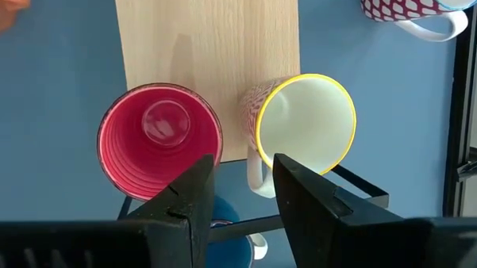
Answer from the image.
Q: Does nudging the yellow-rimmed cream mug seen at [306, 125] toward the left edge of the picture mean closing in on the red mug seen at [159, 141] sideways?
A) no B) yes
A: B
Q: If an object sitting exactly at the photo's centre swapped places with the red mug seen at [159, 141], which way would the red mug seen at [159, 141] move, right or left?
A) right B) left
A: A
